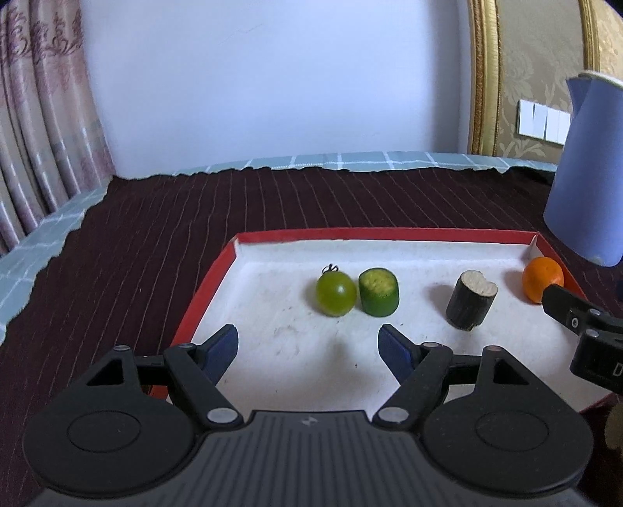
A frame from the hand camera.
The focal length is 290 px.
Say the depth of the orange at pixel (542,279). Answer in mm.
around 189 millimeters
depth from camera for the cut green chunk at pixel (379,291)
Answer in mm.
around 208 millimeters
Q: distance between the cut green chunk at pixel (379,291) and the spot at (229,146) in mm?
around 773 millimeters
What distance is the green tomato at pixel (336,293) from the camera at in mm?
around 212 millimeters
